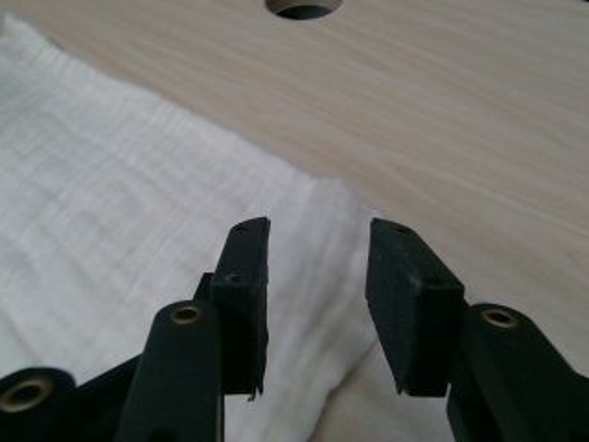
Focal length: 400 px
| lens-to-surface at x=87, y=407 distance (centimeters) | 6 |
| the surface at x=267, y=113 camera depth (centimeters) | 20 |
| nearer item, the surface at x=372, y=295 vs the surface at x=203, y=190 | surface at x=372, y=295 |
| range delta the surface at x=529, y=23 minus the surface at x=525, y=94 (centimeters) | 3 |
